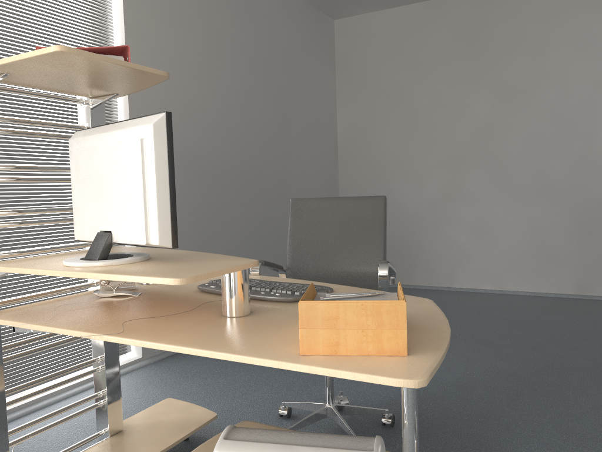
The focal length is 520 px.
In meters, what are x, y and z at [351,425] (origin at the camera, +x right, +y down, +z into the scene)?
(0.23, 0.92, 2.39)

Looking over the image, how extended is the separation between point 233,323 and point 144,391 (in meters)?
1.78

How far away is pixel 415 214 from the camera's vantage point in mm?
5585

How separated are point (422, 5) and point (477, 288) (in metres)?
2.96

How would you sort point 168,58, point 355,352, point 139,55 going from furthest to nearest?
point 168,58, point 139,55, point 355,352

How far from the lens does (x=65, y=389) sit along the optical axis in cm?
286

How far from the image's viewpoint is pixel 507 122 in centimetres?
508

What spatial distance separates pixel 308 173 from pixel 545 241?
7.83ft

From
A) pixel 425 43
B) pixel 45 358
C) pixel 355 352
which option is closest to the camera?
pixel 355 352

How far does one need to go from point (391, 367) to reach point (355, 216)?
5.05 ft

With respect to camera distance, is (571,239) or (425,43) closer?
(571,239)

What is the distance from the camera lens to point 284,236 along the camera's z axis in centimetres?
492

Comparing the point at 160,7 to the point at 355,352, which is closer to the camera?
the point at 355,352

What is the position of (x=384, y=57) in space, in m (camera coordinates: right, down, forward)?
(0.90, -1.82, 5.62)

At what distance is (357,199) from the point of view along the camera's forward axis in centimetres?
254

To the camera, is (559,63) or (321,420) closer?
(321,420)

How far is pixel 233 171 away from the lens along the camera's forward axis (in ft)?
13.8

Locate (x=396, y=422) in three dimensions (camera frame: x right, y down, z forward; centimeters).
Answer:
(44, 91, 241)

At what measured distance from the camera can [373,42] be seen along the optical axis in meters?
5.67

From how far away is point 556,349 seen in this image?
3.40m

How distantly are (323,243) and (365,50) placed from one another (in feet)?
12.6

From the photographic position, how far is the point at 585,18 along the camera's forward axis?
15.4 ft

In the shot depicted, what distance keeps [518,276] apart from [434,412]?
3.05 metres
